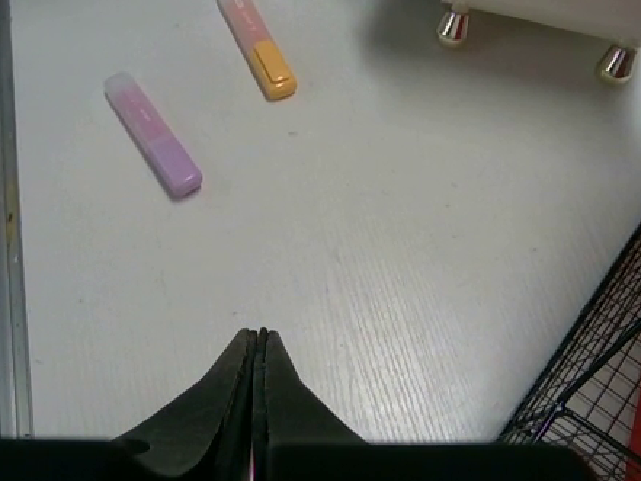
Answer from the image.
### Compute the depth of the spot at pixel column 128, row 332 in camera coordinates. Measure in cm. A rough figure will do. Leave out the unit.
36

### From the camera, how far is the spot at pixel column 374, row 173, in cm? A rough figure will do. Leave out the unit.
42

### What is the depth value of the spot at pixel column 250, row 413, in cm? A rough figure will do. Leave out the unit.
9

